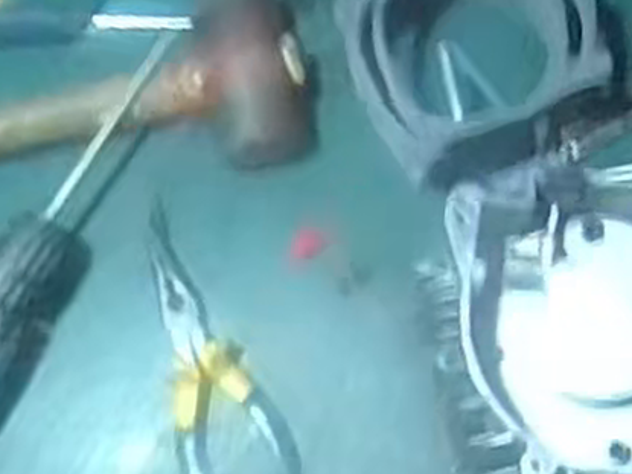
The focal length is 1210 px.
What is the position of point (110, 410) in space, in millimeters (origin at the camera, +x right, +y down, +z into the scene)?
(-106, 90, 647)

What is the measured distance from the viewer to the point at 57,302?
2.180 ft

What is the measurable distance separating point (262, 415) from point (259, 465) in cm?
2.5

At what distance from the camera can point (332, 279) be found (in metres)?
0.659

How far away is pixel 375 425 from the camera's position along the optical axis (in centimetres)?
63.3

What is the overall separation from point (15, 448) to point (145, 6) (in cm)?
25.7

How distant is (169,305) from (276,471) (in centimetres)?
10.3

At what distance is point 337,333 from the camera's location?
0.649 meters

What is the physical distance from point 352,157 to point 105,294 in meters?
0.153

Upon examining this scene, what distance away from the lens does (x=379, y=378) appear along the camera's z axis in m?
0.639

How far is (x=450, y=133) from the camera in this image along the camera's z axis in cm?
61.5

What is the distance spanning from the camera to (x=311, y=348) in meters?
0.648

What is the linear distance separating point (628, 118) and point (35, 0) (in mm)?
344

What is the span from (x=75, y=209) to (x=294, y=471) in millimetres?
186

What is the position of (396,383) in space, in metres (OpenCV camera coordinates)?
(0.043, 0.077, 0.636)

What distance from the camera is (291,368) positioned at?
0.646m

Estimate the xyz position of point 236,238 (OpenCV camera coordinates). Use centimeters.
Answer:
(-4.3, 0.1, 67.3)

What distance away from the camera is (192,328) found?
0.647 meters
